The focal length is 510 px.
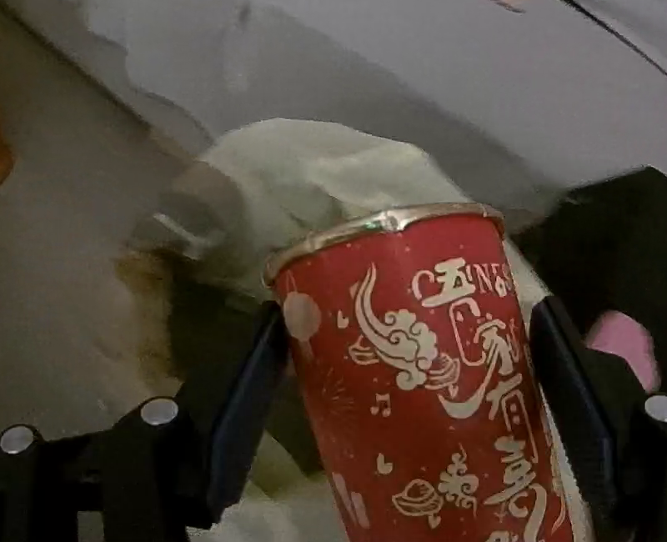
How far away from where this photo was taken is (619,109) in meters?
0.61

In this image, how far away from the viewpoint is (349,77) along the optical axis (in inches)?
22.40

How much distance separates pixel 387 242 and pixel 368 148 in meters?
0.21

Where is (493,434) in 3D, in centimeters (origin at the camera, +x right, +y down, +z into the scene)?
(3.0, 3.3, 9.4)

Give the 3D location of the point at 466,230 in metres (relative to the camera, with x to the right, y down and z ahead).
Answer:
(0.028, -0.008, 0.105)

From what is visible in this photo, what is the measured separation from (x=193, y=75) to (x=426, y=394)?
0.70 metres

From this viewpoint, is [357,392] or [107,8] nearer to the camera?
[357,392]

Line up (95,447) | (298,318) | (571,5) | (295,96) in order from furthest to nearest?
(571,5) → (295,96) → (298,318) → (95,447)

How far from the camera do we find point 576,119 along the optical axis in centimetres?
56.7

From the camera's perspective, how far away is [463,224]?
0.10 meters

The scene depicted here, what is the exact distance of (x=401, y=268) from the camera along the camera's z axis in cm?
9.8

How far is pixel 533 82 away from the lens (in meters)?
0.59

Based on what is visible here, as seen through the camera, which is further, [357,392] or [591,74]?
[591,74]

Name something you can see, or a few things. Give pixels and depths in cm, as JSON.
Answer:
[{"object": "red paper cup", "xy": [425, 407], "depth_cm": 9.5}, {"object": "pale yellow bin bag", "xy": [329, 173], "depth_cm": 29.3}]

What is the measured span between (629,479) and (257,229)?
223mm

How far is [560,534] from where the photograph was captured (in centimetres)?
9.5

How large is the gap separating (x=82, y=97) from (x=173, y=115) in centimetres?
28.2

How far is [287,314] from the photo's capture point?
0.11m
